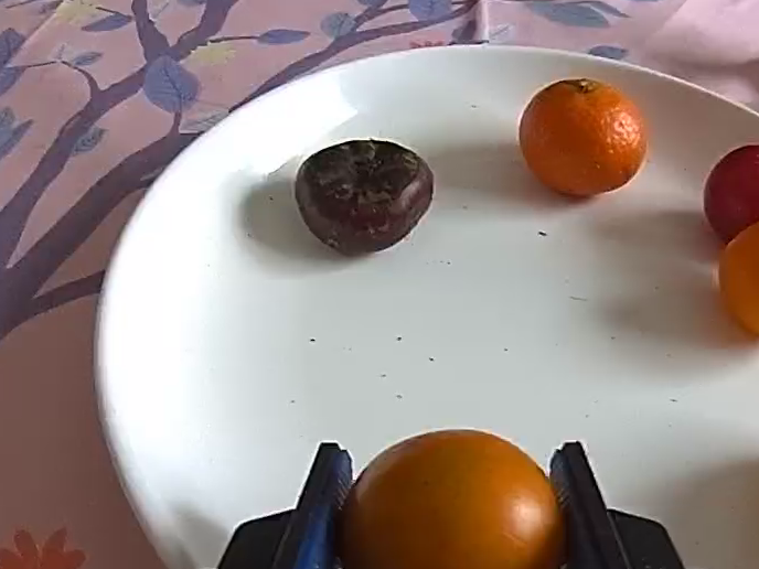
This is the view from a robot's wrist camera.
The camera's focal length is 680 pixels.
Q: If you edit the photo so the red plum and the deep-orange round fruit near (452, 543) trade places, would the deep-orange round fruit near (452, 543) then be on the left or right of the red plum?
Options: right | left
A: right
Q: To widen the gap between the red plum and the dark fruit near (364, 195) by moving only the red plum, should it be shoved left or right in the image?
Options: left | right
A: right
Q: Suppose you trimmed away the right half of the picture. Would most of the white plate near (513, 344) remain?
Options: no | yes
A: no
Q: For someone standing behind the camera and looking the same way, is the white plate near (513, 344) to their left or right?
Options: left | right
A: right
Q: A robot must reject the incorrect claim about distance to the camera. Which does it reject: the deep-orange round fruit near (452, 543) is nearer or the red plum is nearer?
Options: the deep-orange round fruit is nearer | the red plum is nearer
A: the red plum is nearer
